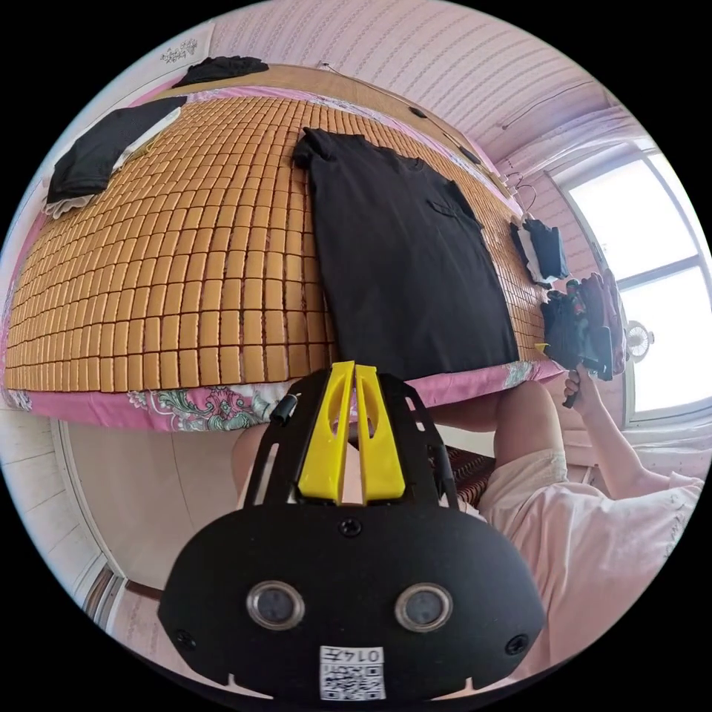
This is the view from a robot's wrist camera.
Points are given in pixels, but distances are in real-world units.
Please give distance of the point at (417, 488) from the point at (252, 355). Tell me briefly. 22 cm
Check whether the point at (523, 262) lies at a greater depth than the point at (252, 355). Yes
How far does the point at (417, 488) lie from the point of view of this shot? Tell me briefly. Depth: 6 cm.
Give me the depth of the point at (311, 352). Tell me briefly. Somewhere near 25 cm.
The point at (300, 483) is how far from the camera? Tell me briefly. It's about 6 cm away.
